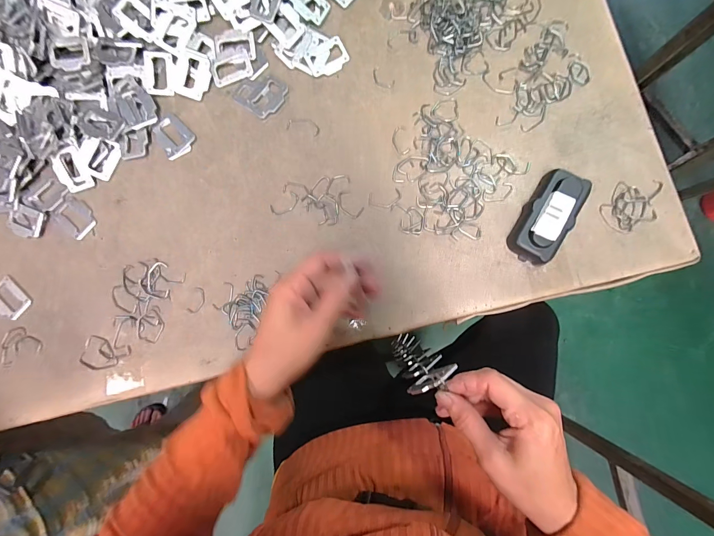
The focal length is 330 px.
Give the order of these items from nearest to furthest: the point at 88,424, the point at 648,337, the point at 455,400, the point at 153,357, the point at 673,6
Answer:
the point at 455,400
the point at 153,357
the point at 88,424
the point at 648,337
the point at 673,6

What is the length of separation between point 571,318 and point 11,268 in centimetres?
137.5

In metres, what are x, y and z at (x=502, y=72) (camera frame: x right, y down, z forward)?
(0.176, -0.236, 0.400)

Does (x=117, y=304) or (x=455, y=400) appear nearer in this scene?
(x=455, y=400)

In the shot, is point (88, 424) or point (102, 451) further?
point (88, 424)

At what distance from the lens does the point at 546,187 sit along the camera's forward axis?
0.36 m

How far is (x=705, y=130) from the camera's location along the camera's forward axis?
120.1 cm

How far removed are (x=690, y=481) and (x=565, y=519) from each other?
1389mm

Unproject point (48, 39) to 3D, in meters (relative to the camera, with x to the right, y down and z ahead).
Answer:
(-0.394, -0.291, 0.427)

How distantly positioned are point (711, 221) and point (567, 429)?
2.915 ft

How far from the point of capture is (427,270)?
1.240ft

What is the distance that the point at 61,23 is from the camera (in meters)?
0.42

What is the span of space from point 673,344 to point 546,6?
1262mm

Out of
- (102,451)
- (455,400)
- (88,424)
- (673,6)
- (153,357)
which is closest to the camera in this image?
(455,400)

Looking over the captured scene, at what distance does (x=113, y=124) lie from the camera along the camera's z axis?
0.42 metres

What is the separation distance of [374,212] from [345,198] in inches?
1.49

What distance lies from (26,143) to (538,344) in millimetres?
758

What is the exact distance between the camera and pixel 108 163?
42.1 cm

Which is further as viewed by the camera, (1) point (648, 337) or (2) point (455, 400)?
(1) point (648, 337)

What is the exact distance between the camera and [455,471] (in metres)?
0.31

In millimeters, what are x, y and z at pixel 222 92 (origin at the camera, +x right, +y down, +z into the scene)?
(-171, -224, 424)

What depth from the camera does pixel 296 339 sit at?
0.796 feet

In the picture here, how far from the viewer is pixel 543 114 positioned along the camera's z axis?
39.1cm
